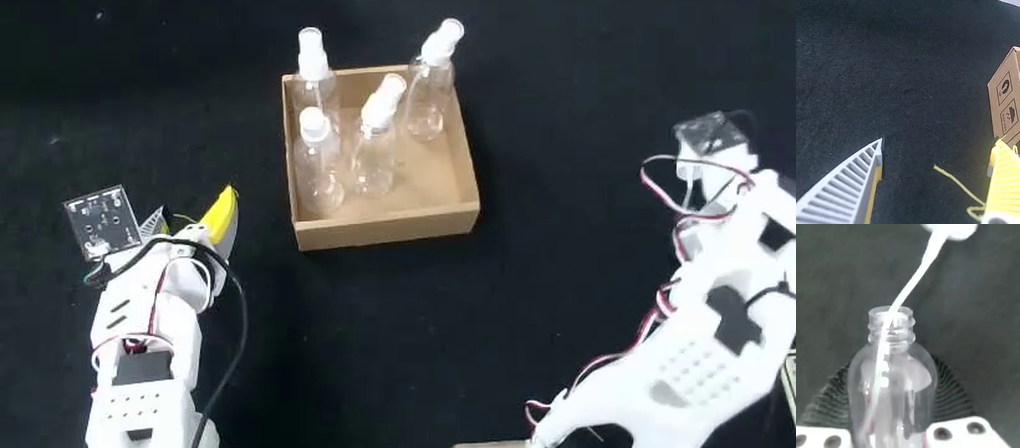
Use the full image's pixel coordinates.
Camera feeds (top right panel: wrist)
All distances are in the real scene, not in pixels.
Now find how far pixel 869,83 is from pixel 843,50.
Roughly 5.4 centimeters.
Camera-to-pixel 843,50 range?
Roughly 26.4 centimeters from the viewpoint.
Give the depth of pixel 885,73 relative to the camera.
Maybe 25.1 centimeters.
